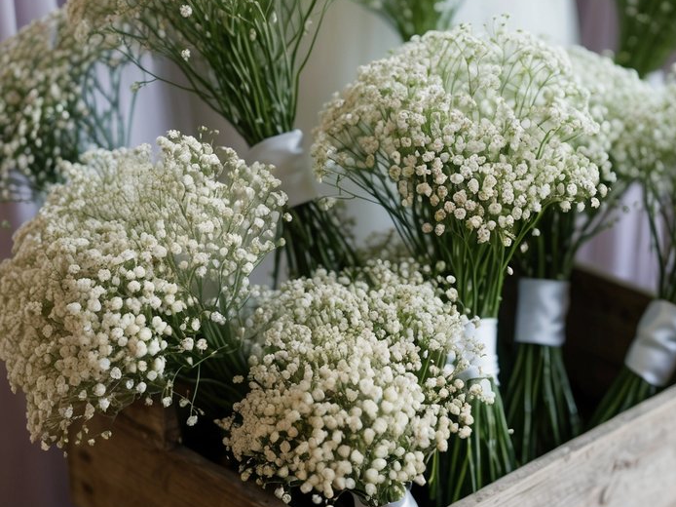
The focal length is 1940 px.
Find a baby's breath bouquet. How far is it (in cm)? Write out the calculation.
Position in the image: (466, 175)
Opposite edges: (455, 28), (490, 481)
Size in pixels = sqrt((490 - 455)**2 + (481 - 28)**2) = 454 px
Actual size ~ 34.2 cm
Depth = focal length * actual size / size in pixels = 1940 * 34.2 / 454 = 146.1 cm
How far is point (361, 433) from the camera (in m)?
1.394
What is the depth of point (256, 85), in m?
1.550
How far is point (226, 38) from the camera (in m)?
1.513
